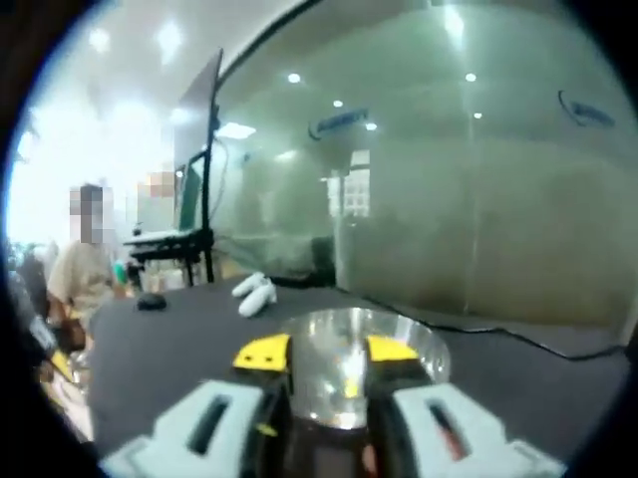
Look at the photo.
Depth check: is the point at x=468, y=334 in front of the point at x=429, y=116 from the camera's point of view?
Yes.
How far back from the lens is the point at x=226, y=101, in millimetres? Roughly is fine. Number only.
1107
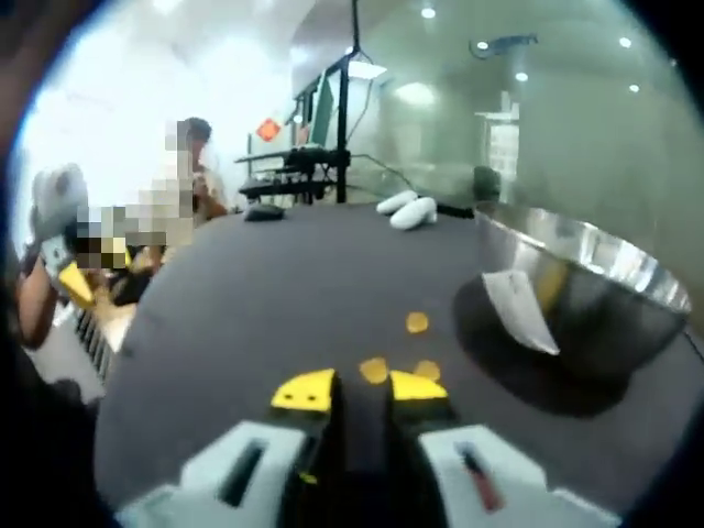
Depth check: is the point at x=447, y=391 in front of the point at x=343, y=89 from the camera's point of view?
Yes.
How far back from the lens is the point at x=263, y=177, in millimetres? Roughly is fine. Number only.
1608
